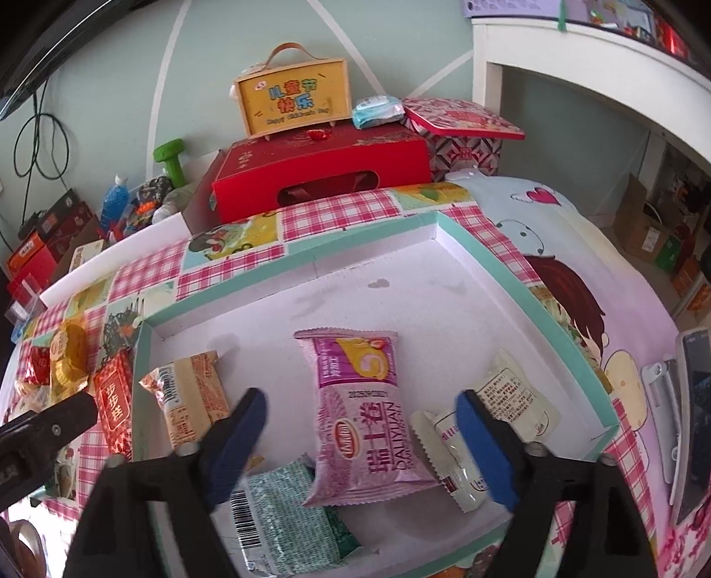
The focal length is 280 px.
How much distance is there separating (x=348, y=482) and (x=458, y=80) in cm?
78.1

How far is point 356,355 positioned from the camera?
0.149 metres

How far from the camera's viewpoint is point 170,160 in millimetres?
468

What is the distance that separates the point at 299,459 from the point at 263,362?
0.282 feet

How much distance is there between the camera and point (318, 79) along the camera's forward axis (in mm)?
409

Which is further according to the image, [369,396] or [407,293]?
[407,293]

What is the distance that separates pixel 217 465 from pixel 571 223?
0.396m

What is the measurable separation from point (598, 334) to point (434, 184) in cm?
25.7

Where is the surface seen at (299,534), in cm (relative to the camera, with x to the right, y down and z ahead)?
(-2.7, 11.4, 9.3)

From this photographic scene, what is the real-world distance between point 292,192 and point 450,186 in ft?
0.726

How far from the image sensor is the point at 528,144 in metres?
0.665

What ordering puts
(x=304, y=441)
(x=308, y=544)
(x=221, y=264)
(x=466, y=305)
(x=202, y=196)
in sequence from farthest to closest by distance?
(x=202, y=196) → (x=221, y=264) → (x=466, y=305) → (x=304, y=441) → (x=308, y=544)

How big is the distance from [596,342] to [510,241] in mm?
131

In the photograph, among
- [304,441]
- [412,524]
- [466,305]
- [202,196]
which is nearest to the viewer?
[412,524]

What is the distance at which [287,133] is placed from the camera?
486 mm

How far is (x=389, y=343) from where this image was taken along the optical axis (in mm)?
168

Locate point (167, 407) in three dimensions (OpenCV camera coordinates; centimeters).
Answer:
(-11.2, 6.7, 12.9)

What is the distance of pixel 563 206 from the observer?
29.7 cm

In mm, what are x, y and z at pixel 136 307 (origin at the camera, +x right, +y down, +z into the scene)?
(-247, 15, 248)

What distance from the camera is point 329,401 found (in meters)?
0.128

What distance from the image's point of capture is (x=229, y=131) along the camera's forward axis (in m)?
0.511

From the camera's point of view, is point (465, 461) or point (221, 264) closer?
point (465, 461)

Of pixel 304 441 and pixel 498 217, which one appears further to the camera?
pixel 498 217
